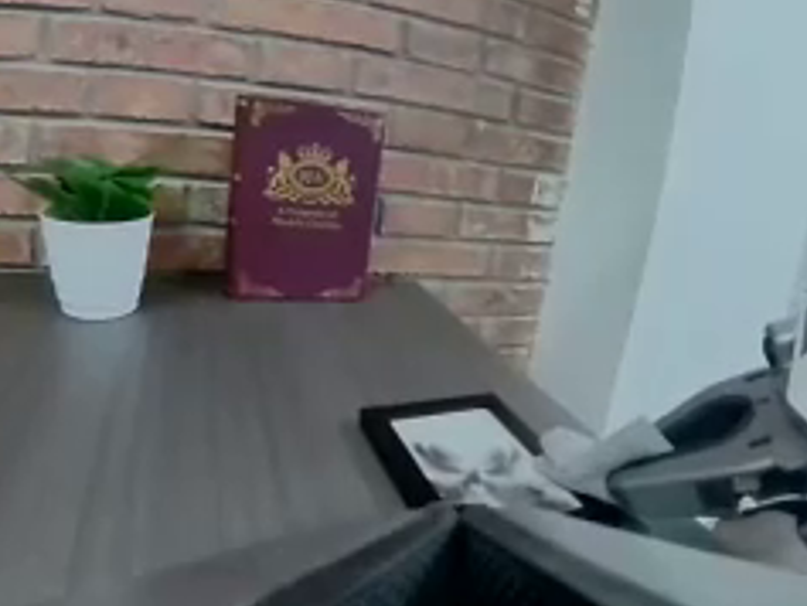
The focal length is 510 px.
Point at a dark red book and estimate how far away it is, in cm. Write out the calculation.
Position in the image: (311, 202)
Endpoints: (229, 196), (375, 206)
Apparent size = √((375 - 229)² + (206 - 196)²) = 146 px
Real size ≈ 16.2 cm
Distance = focal length · real size / apparent size = 510 · 16.2 / 146 = 56.6 cm
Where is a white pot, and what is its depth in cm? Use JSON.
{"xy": [93, 243], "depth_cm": 40.9}
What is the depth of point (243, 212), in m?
0.529
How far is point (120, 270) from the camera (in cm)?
43.8
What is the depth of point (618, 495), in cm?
27.2
